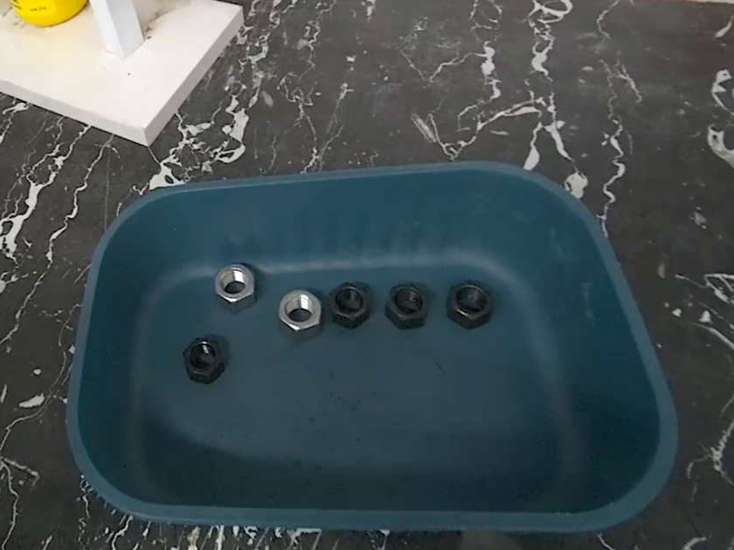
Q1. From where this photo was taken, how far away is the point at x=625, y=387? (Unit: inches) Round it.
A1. 11in.

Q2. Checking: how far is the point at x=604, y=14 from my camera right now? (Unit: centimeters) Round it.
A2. 49cm.

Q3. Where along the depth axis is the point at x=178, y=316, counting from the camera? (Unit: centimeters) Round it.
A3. 34cm.

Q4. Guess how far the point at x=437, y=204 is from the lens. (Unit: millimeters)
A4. 344mm.

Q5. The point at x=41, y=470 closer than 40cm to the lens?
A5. Yes.

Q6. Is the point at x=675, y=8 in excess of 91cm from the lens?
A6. No.

